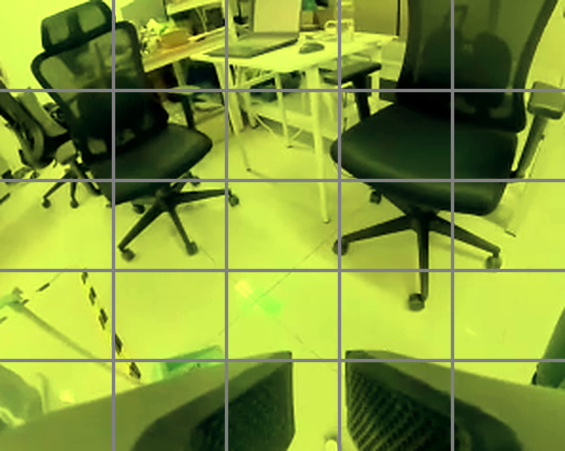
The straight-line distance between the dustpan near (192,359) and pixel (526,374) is 1.12 meters.
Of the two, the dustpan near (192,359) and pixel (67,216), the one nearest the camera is the dustpan near (192,359).
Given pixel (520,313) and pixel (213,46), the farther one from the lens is pixel (213,46).
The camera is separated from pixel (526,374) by 0.68 meters.
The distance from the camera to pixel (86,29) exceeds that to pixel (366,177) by 0.24 meters.
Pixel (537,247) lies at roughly 0.98 meters from the camera.
